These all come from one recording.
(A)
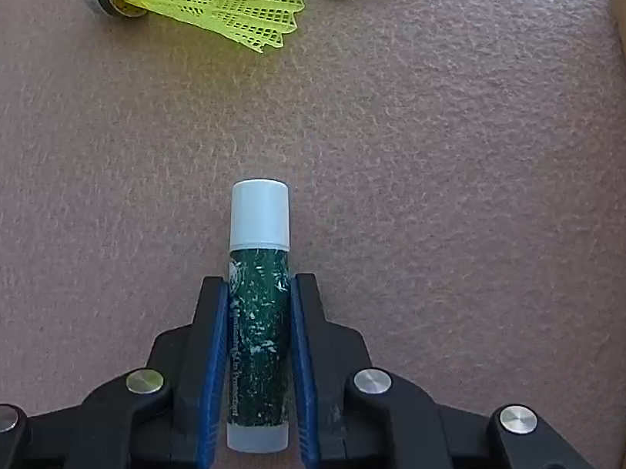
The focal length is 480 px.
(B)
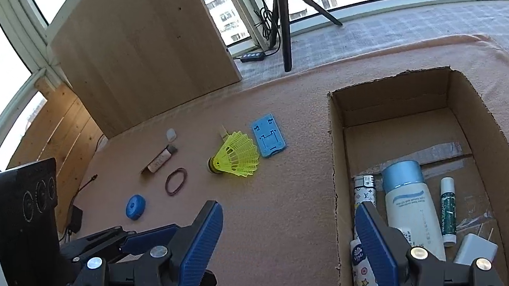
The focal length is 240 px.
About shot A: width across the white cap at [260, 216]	0.015 meters
